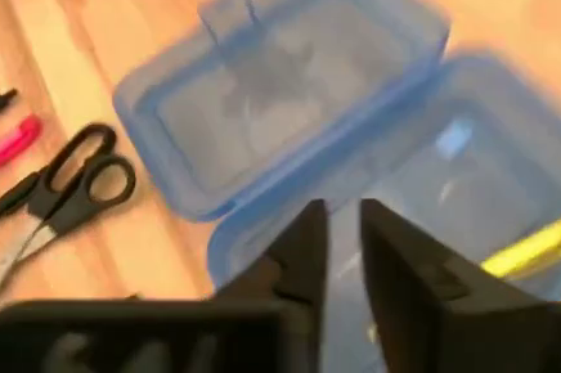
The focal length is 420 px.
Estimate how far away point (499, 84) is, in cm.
29.1
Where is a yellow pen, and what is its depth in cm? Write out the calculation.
Pixel: (532, 250)
Endpoints: (528, 234), (545, 266)
Size in pixels = sqrt((545 - 528)**2 + (266 - 234)**2) = 36 px
Real size ~ 2.0 cm
Depth = focal length * real size / size in pixels = 420 * 2.0 / 36 = 23.3 cm
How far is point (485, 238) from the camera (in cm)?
24.9
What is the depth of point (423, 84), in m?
0.295
